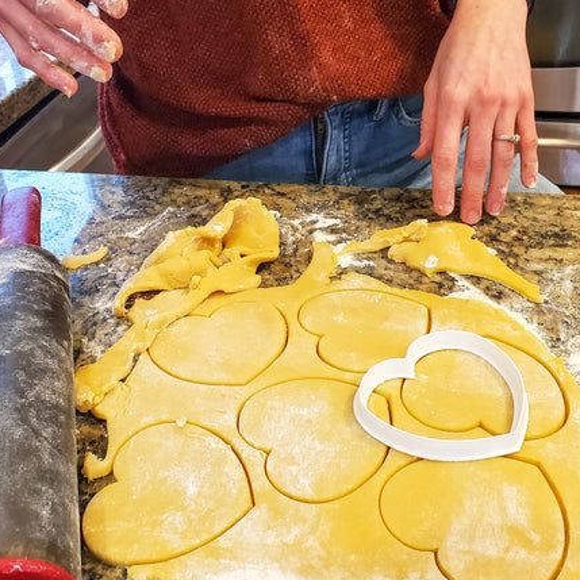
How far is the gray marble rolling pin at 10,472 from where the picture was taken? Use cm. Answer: Around 49.6 cm.
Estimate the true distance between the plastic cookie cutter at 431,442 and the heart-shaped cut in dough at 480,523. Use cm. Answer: Looks like 5.3 cm.
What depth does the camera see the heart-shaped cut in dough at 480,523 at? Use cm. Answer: Close to 52.2 cm.
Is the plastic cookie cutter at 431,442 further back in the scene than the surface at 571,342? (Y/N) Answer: N
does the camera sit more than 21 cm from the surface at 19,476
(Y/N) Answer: Y
